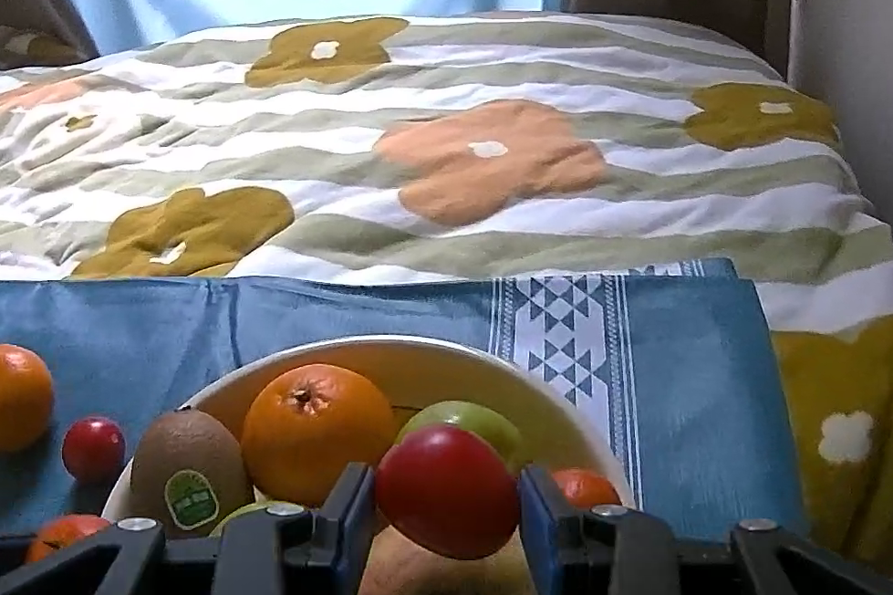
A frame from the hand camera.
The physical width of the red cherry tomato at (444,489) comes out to 0.03 meters.
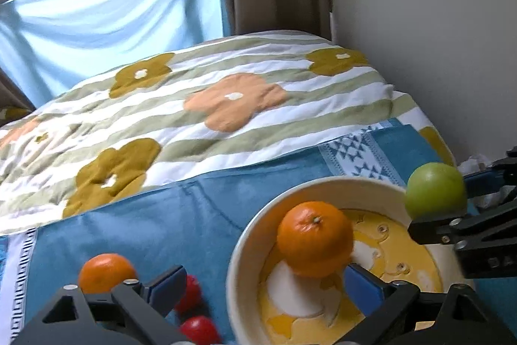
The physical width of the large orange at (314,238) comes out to 0.06 meters.
